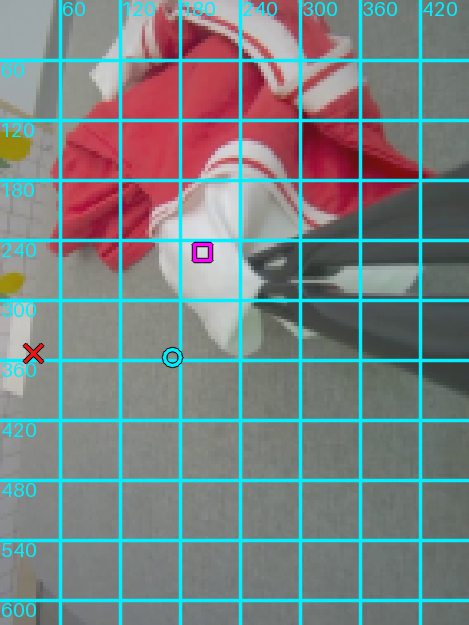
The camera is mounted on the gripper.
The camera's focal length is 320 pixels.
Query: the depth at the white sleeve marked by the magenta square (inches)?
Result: 4.5
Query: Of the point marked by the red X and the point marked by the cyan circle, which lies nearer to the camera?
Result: point marked by the cyan circle
